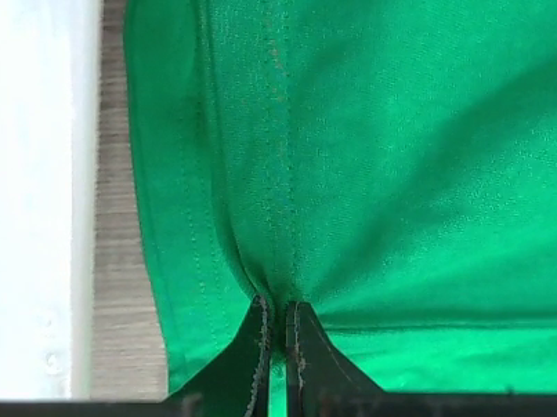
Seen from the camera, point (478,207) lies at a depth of 17.6 centimetres.
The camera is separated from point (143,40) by 16.6 centimetres.
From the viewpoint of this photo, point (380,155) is 17.5 centimetres away.
